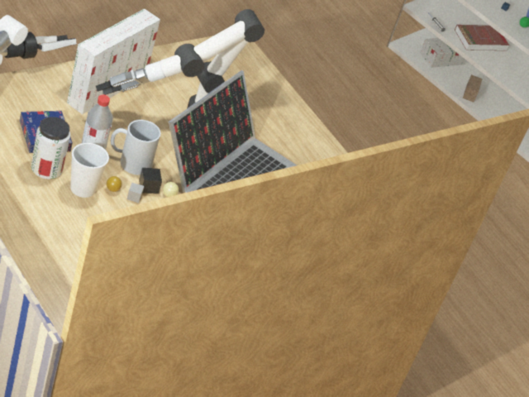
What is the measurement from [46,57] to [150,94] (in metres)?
1.09

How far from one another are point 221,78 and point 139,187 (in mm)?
416

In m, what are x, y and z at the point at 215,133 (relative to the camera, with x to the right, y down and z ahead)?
(-0.128, -0.169, 3.625)

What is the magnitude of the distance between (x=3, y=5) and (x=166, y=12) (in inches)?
23.70

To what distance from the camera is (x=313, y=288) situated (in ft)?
10.62

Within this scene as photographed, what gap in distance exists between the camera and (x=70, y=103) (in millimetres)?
3700

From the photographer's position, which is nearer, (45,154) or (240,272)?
(240,272)

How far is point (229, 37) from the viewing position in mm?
3606

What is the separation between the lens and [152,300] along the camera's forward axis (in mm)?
2907

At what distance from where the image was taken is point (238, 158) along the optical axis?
3699 millimetres

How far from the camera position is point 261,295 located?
10.280 feet

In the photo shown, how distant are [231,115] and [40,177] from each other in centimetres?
53.6

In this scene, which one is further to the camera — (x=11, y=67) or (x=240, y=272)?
(x=11, y=67)

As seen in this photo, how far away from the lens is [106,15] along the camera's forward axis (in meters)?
5.06

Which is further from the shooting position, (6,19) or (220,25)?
(220,25)

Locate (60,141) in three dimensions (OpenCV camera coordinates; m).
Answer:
(-0.498, -0.138, 3.401)

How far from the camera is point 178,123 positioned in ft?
11.45
